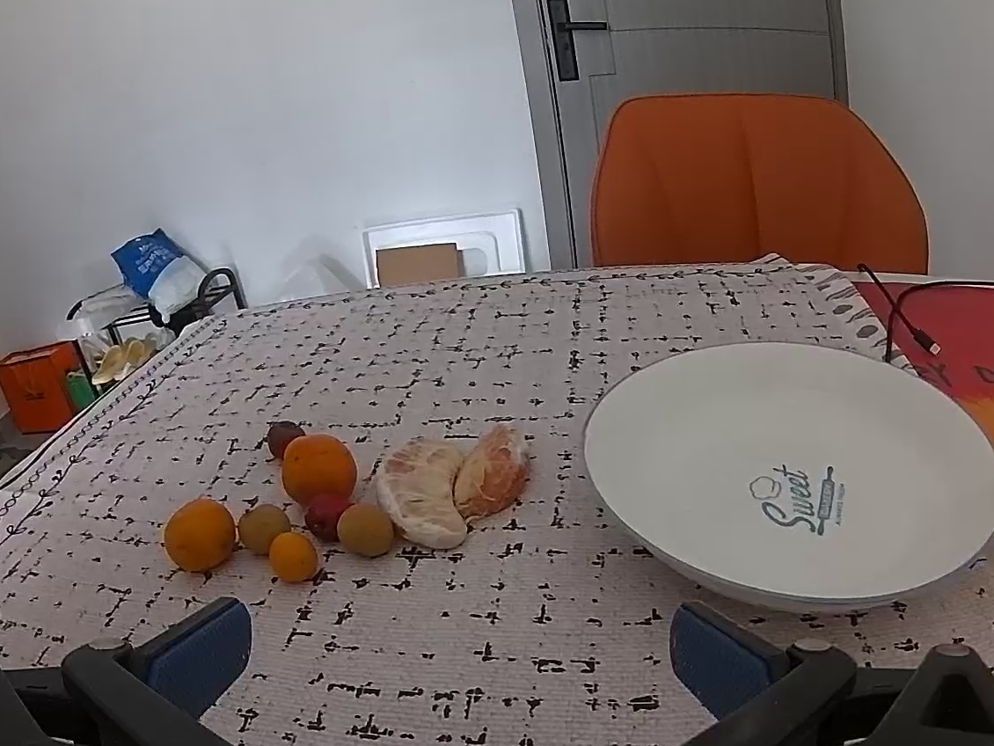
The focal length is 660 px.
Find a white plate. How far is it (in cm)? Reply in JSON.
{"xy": [792, 475], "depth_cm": 30.1}
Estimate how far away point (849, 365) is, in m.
0.320
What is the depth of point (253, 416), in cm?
45.5
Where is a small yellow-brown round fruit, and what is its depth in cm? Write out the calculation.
Pixel: (367, 531)
Edge pixels: (339, 521), (394, 538)
Apparent size = √((394 − 339)² + (538 − 521)²) = 58 px
True size ≈ 2.8 cm
Distance = focal length × true size ÷ apparent size = 660 × 2.8 ÷ 58 = 31.9 cm
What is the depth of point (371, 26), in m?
1.533
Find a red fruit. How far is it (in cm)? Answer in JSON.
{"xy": [323, 515], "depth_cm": 32.1}
